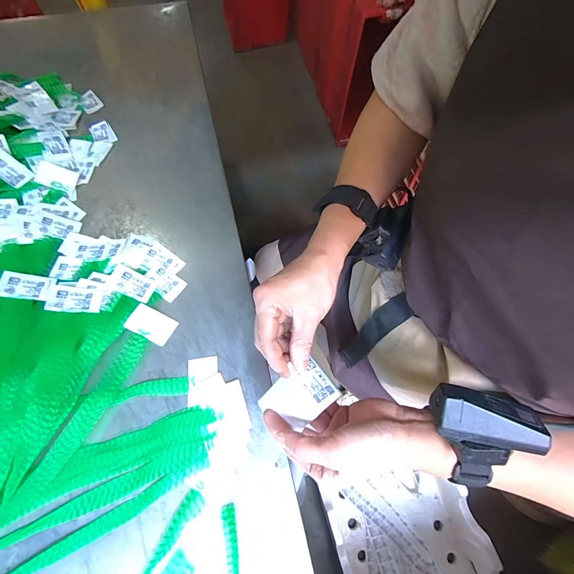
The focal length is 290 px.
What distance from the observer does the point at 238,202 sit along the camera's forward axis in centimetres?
150.4

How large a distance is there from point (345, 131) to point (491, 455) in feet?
5.94

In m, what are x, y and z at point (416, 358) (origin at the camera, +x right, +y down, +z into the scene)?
(0.152, 0.084, 0.344)

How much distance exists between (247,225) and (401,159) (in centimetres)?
131.9

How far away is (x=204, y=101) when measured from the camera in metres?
0.64

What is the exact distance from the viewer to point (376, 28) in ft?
4.32

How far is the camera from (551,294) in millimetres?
169

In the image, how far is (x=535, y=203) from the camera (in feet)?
0.52

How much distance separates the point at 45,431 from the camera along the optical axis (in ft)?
1.06

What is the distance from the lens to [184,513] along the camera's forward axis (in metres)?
0.32

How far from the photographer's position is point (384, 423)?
0.24m

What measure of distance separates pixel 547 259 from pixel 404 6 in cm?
161.1

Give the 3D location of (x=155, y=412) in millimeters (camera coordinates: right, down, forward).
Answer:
(-167, 158, 371)

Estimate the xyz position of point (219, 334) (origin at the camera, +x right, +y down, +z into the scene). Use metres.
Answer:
(-0.098, 0.068, 0.422)

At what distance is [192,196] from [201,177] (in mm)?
48

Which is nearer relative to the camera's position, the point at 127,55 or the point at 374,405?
the point at 374,405

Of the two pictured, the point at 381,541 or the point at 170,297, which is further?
the point at 381,541

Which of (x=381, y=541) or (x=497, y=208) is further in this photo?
(x=381, y=541)

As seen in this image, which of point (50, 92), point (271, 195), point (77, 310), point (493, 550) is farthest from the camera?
point (271, 195)

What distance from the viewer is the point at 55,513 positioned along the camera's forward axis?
1.070 feet

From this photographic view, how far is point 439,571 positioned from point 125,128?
1.51 m

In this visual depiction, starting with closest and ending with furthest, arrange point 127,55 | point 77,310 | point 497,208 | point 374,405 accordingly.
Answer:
point 497,208 < point 374,405 < point 77,310 < point 127,55

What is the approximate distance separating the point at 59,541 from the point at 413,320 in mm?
456
